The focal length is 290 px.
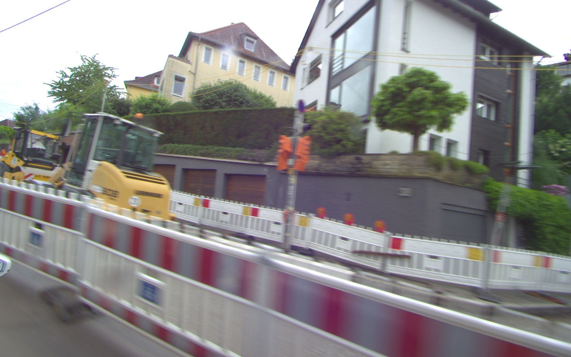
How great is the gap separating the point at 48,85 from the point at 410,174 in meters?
42.6

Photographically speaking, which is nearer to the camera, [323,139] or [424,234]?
[424,234]

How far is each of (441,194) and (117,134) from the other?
8.50m

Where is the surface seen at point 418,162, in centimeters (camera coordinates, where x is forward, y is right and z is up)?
(874, 394, 69)

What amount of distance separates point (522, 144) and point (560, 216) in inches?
244

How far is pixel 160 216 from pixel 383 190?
632 cm

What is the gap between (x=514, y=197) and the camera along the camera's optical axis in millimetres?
9667

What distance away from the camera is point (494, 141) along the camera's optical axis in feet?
47.8

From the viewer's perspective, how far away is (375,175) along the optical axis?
9.10 meters

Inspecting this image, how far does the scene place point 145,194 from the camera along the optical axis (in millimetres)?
5709

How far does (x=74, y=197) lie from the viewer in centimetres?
607

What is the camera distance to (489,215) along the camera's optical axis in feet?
32.3

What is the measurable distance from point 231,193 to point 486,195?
9.35 meters

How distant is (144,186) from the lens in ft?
18.8

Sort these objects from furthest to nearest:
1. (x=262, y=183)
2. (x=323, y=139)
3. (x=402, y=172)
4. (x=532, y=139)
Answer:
(x=532, y=139) > (x=262, y=183) > (x=323, y=139) > (x=402, y=172)

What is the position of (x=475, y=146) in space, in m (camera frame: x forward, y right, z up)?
(14.04, 9.05, 1.84)

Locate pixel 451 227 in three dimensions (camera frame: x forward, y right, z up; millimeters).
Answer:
(8934, 5022, -1201)

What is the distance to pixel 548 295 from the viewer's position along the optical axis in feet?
24.5

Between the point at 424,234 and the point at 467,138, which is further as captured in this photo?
the point at 467,138

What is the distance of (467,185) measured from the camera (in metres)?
9.50

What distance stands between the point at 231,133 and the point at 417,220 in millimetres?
8169

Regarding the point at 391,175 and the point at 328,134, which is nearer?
the point at 391,175

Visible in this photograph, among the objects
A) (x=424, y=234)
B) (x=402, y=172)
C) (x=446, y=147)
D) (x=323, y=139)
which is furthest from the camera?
(x=446, y=147)
